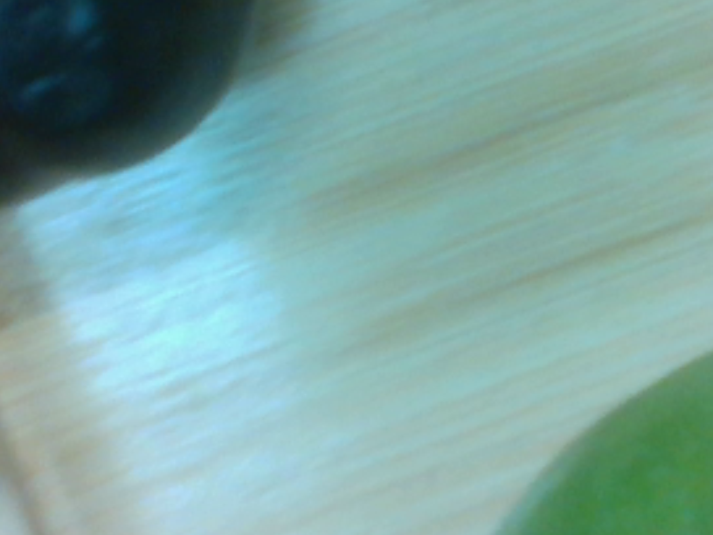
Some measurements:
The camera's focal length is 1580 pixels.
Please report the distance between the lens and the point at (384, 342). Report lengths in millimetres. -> 226 millimetres.
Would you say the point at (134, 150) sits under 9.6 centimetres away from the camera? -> No.
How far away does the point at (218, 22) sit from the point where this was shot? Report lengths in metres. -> 0.195 metres.
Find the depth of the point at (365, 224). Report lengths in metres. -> 0.223 metres.
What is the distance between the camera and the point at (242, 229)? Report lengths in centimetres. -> 22.5 centimetres.
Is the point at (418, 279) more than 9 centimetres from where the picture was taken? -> Yes.
